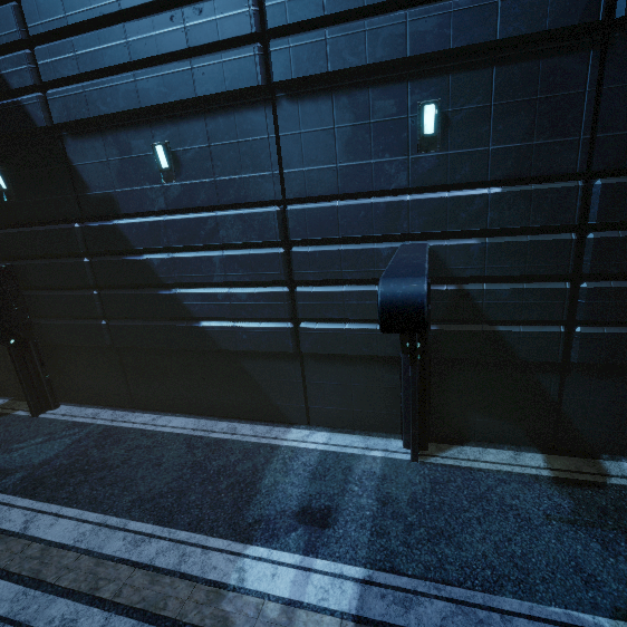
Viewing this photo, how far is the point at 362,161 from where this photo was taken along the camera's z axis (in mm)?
7479

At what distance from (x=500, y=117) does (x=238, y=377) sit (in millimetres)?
8644

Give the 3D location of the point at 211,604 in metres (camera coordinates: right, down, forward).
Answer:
(-1.60, 4.59, 5.69)

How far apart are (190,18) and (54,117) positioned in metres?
4.45

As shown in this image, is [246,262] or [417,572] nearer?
[417,572]

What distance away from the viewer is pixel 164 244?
30.6 feet

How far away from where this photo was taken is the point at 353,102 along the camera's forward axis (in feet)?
23.6

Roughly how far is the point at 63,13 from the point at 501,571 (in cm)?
1420

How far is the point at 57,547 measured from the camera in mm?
7098

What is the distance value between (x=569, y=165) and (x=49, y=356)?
1534 centimetres

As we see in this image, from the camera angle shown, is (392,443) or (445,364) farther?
(392,443)

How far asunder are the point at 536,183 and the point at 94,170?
10485 mm

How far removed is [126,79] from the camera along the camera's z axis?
8.28 m

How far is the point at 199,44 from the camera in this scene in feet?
24.8

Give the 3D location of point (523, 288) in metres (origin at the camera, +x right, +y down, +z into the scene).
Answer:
(4.27, -0.51, 7.07)

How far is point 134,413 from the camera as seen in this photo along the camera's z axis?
11636 mm

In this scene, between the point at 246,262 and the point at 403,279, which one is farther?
the point at 246,262

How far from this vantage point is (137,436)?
408 inches

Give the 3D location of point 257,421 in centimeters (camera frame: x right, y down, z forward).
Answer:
(-163, 315, 1051)

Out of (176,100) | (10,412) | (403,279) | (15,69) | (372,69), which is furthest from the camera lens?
(10,412)

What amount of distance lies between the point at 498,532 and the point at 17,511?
9993 millimetres

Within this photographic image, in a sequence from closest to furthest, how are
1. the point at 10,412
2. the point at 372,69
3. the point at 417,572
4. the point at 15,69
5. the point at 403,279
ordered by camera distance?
the point at 403,279
the point at 417,572
the point at 372,69
the point at 15,69
the point at 10,412

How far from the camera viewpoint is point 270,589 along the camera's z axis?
5853 mm
